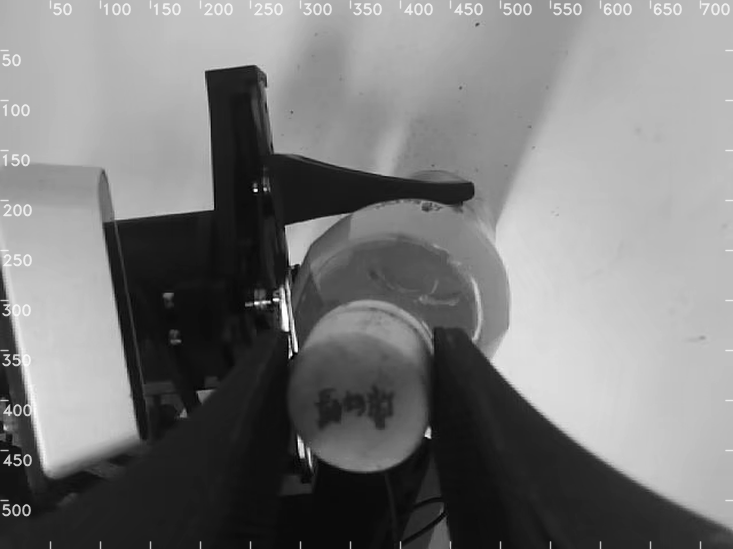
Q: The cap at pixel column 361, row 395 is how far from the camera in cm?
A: ~9.9 cm
